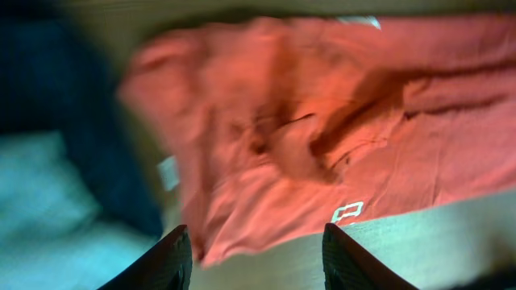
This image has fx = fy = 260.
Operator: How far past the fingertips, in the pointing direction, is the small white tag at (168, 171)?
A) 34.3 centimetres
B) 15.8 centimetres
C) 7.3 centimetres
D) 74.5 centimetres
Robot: B
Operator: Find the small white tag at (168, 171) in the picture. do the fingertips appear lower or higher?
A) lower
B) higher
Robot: A
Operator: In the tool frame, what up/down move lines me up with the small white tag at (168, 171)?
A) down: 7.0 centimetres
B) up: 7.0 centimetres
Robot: A
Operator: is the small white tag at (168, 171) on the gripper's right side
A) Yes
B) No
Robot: B
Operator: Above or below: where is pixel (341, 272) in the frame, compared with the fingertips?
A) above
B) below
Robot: B
